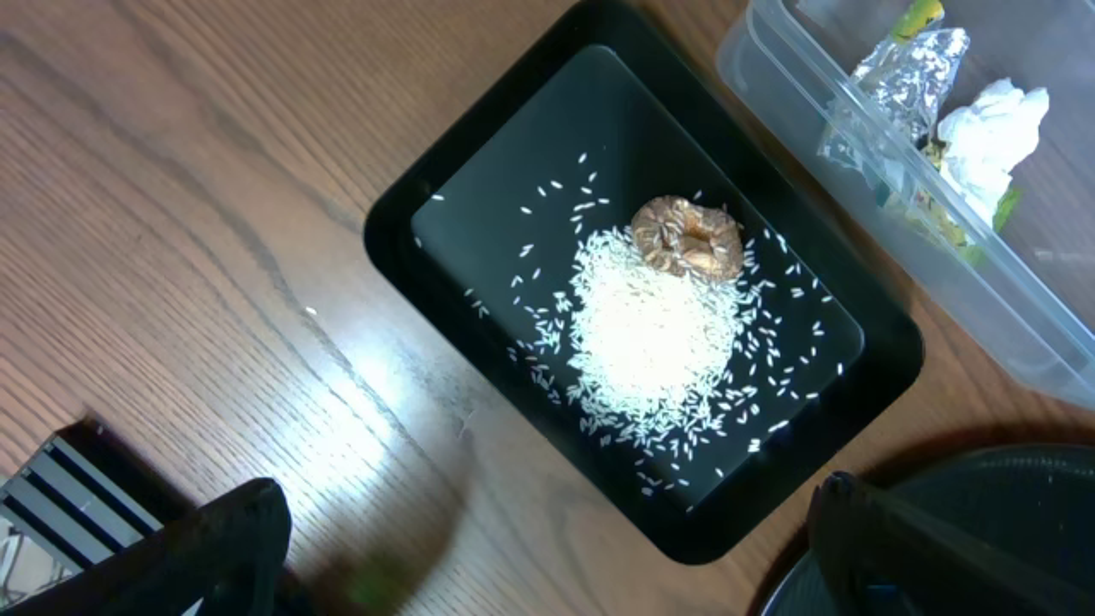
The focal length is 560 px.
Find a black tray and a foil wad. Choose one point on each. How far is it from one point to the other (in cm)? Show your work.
Black tray: at (603, 108), depth ≈ 31.7 cm
Foil wad: at (902, 76), depth ≈ 29.5 cm
Offset across the image ≈ 15.9 cm
Depth offset = 31.7 − 29.5 = 2.2 cm
Distance = √(offset across the image² + depth offset²) = √(15.9² + 2.2²) = 16.1 cm
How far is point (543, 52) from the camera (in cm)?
28.7
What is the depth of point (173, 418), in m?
0.336
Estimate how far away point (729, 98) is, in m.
0.320
